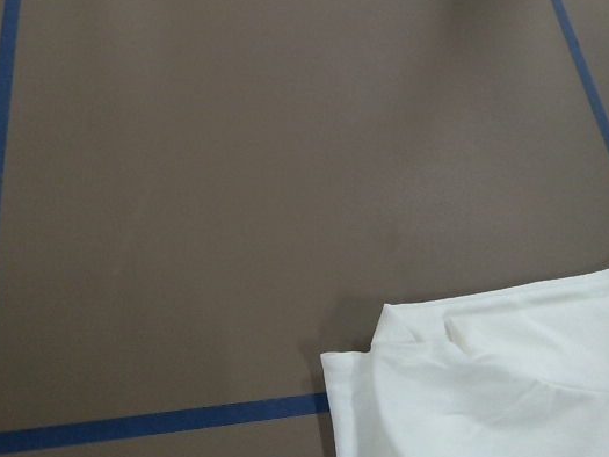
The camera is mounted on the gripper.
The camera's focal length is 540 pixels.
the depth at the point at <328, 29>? Maybe 38.2 cm.
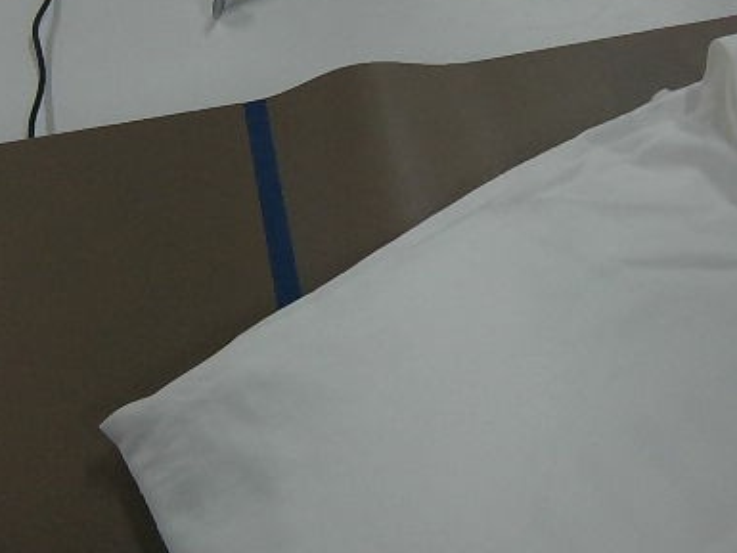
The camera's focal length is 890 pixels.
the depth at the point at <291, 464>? Maybe 31.5 cm.
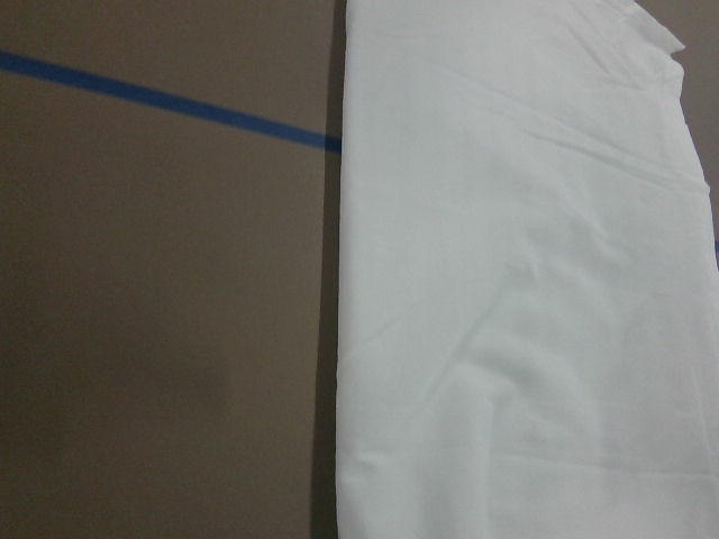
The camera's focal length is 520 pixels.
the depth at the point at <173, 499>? Maybe 22.8 cm.
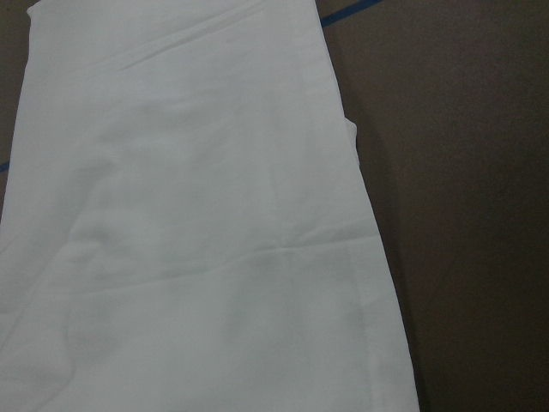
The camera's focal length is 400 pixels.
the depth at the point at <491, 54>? Maybe 26.2 cm.
